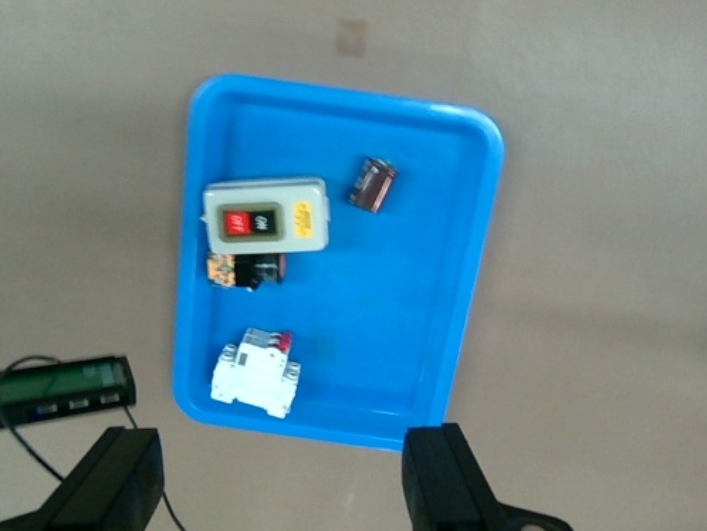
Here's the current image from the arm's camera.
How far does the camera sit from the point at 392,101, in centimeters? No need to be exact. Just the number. 45
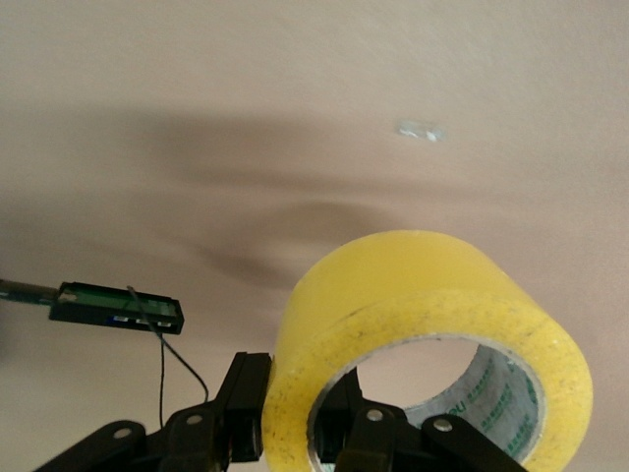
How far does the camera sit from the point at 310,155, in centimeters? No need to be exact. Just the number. 23
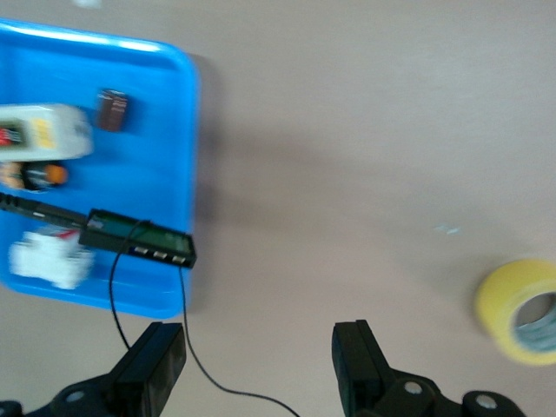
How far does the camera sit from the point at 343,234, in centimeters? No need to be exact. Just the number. 41
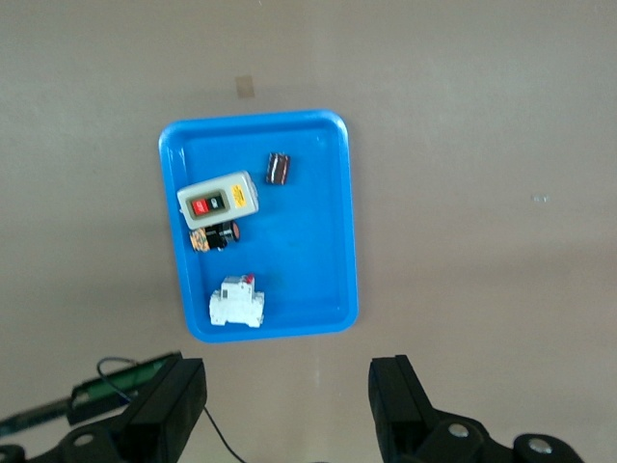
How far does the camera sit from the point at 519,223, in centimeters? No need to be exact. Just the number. 59
